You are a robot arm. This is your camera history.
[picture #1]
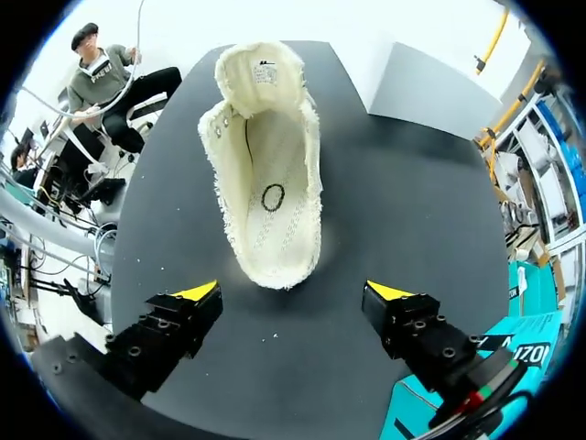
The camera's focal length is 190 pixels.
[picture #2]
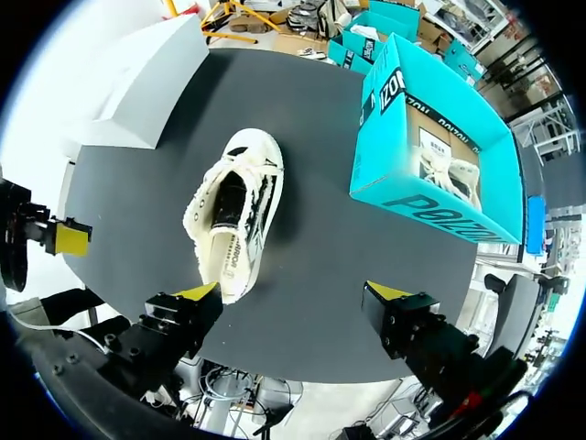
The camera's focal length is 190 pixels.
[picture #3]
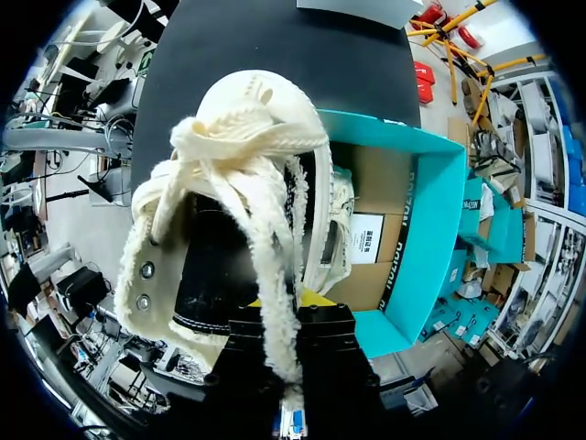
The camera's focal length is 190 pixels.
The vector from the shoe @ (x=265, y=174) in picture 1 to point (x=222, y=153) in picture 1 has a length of 3 in.
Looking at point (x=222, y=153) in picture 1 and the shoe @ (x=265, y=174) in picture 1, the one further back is the shoe @ (x=265, y=174) in picture 1.
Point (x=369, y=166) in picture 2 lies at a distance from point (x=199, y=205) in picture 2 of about 9 in.
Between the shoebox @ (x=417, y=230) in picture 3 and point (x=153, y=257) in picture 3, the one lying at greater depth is the shoebox @ (x=417, y=230) in picture 3.
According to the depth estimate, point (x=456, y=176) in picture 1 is 9 in from the camera.
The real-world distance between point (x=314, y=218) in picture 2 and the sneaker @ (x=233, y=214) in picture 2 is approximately 5 in.
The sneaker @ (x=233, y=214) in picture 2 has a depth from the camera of 9 in.
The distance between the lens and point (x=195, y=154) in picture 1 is 9 in.
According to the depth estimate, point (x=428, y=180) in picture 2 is 10 in from the camera.
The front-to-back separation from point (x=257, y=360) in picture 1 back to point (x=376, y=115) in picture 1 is 4 in.
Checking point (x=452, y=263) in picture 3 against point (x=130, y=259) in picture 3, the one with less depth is point (x=130, y=259) in picture 3.
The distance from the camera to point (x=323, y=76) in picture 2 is 13 in.
